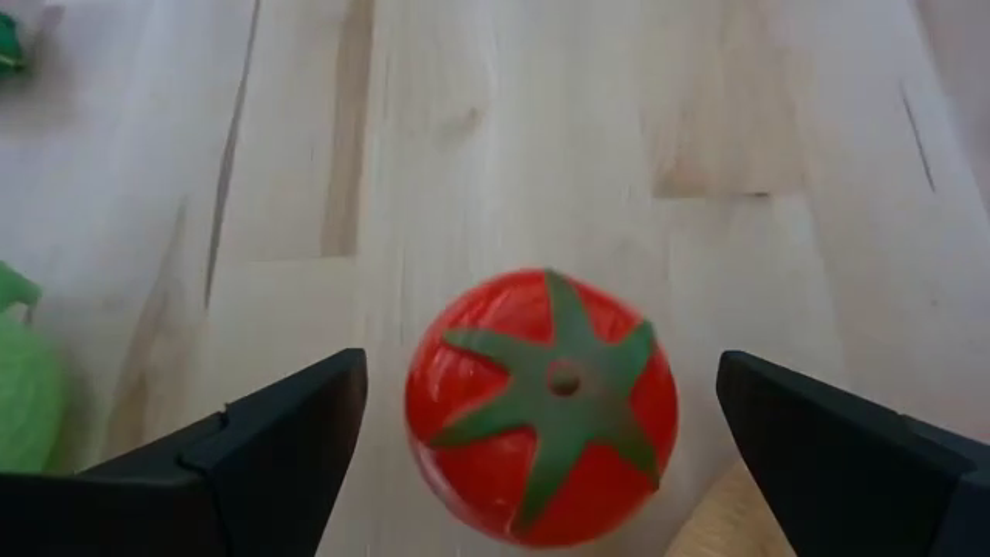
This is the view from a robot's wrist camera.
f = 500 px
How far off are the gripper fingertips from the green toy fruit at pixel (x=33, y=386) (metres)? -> 0.143 metres
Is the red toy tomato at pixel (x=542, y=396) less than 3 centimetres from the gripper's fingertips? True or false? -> True
